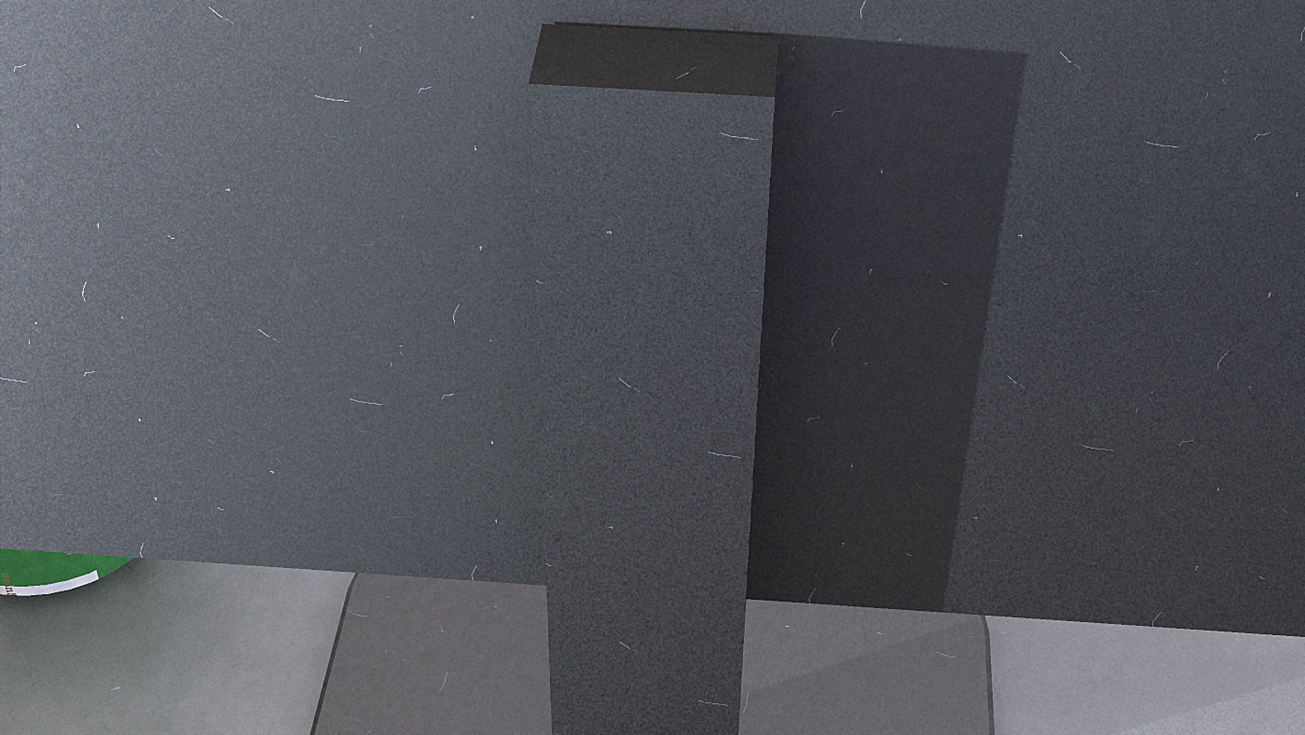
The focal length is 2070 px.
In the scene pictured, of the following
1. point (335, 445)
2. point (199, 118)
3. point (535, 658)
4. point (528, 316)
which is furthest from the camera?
point (535, 658)

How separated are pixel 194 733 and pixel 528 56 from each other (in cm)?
29.5

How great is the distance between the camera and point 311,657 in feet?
2.302

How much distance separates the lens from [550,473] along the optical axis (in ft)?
1.780

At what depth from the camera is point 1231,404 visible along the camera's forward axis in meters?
0.542

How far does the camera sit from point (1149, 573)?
0.586 meters

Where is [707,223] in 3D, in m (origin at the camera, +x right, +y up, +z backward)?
(0.013, 0.034, -0.484)

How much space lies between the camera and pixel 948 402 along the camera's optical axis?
1.805 feet

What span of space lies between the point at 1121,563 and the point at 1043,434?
0.056m

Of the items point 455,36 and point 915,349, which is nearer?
point 455,36

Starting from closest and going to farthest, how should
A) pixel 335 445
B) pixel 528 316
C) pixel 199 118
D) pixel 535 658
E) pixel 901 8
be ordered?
pixel 901 8 < pixel 199 118 < pixel 528 316 < pixel 335 445 < pixel 535 658

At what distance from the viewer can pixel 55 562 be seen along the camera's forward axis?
706 mm

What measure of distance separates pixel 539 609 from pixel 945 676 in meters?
0.138

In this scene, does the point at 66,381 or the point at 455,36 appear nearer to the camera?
the point at 455,36

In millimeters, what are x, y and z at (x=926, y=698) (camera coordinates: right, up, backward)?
(90, -108, -678)

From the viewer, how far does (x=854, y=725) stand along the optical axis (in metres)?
0.669

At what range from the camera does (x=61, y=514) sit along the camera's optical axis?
0.608 m

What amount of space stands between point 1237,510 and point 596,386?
0.603 ft

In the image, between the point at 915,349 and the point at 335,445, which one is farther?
the point at 335,445

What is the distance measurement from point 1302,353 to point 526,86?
8.23 inches

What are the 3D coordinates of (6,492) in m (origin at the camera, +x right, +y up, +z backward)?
(-0.188, -0.037, -0.604)

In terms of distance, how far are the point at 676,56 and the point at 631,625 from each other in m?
0.179

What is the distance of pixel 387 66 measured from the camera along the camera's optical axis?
1.622ft
